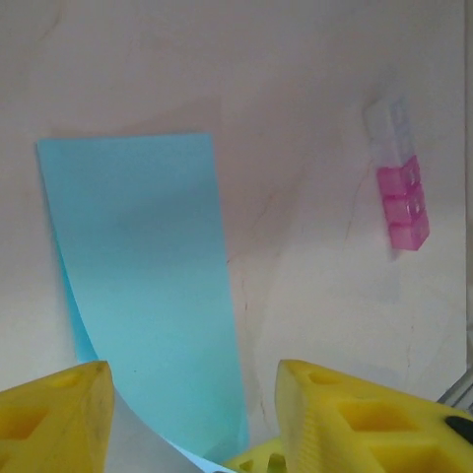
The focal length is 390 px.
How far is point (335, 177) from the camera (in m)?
0.32
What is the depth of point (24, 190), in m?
0.16
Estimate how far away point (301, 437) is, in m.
0.07
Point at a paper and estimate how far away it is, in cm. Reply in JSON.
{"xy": [133, 201], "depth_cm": 19.6}
